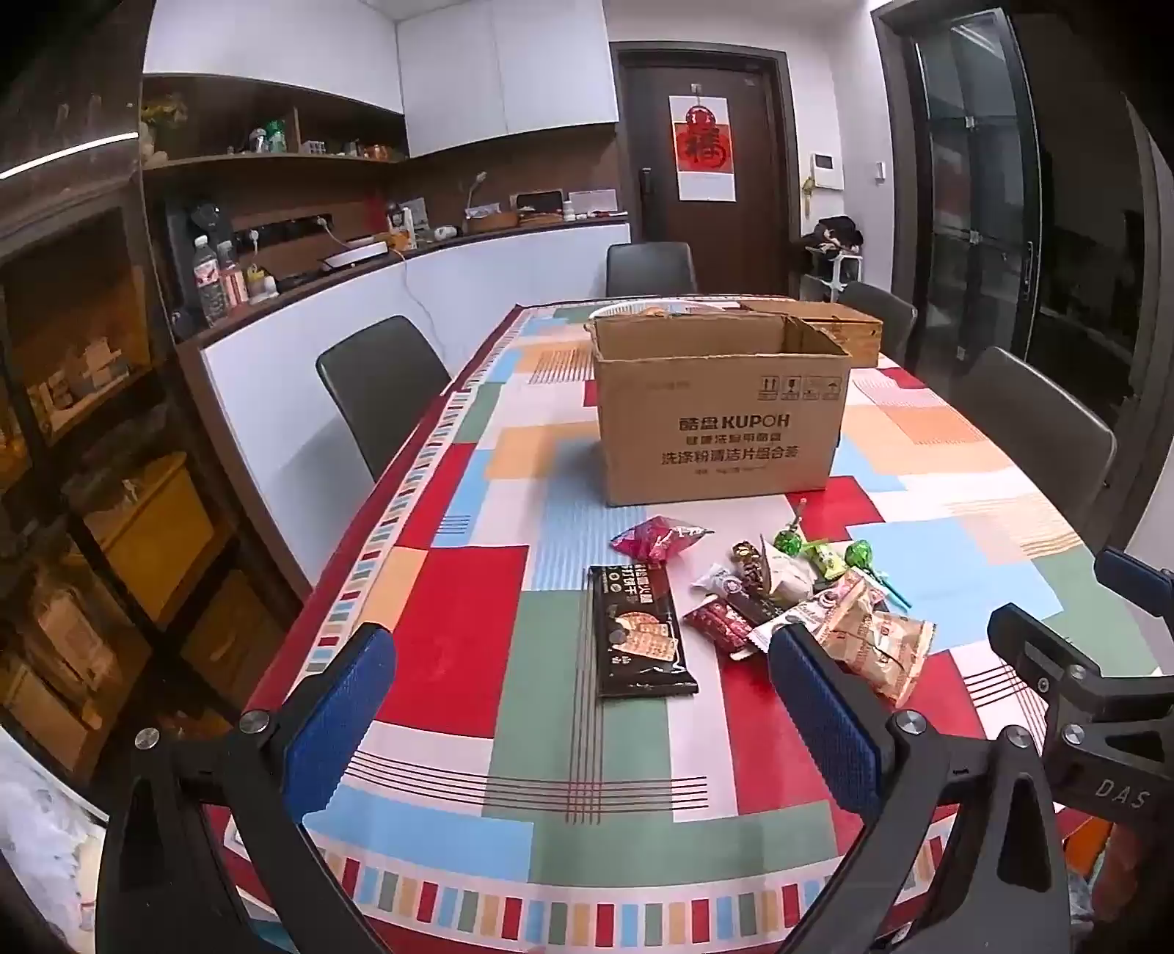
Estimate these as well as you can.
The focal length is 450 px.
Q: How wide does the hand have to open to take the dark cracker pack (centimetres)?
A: around 5.9 centimetres
